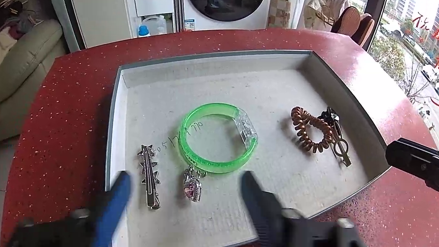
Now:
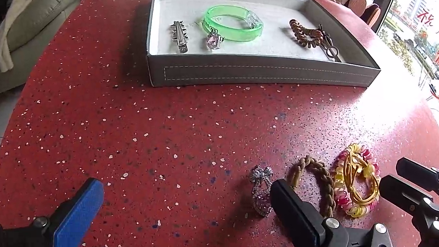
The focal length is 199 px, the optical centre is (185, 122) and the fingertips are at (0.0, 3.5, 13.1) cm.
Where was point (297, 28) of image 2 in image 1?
[300, 121]
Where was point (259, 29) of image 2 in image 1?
[252, 150]
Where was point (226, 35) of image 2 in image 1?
[209, 168]
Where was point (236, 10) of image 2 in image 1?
[222, 108]
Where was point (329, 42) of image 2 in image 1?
[338, 132]
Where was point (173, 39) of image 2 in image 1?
[143, 182]
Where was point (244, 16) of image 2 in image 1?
[232, 116]
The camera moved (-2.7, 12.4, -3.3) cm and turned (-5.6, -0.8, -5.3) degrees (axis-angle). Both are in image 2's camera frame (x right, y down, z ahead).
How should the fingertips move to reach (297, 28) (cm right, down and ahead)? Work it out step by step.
Match in image 1: (300, 121)
Lens distortion: too large to triangulate
Depth by eye ≈ 21.5 cm
Right of the camera ≈ 15.1 cm
Down from the camera ≈ -12.6 cm
Offset = (right, down, depth) − fingertips = (15.1, -12.6, 21.5) − (0.0, 3.5, 13.1) = (15.1, -16.1, 8.4) cm
Is that point where the fingertips would close? no
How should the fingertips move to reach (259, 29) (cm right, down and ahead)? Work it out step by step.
Match in image 1: (252, 150)
Lens distortion: too large to triangulate
Depth by eye ≈ 20.5 cm
Right of the camera ≈ 8.7 cm
Down from the camera ≈ -10.9 cm
Offset = (right, down, depth) − fingertips = (8.7, -10.9, 20.5) − (0.0, 3.5, 13.1) = (8.7, -14.4, 7.4) cm
Is that point where the fingertips would close? no
